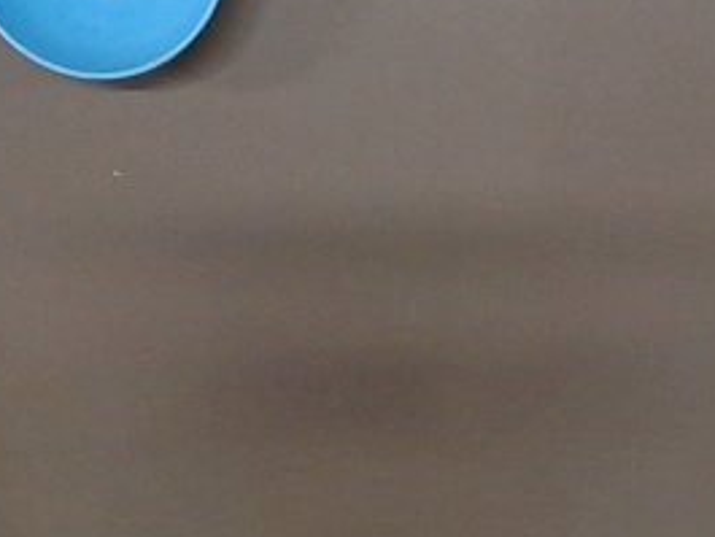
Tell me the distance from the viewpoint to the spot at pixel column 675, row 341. That's 0.589 meters.
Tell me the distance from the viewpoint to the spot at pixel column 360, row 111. That's 0.572 meters.
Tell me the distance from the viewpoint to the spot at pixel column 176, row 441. That's 0.630 meters.
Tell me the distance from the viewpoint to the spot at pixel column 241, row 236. That's 0.596 meters.
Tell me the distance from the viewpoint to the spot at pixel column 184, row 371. That's 0.619 meters.
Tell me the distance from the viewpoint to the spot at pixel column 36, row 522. That's 0.652 meters.
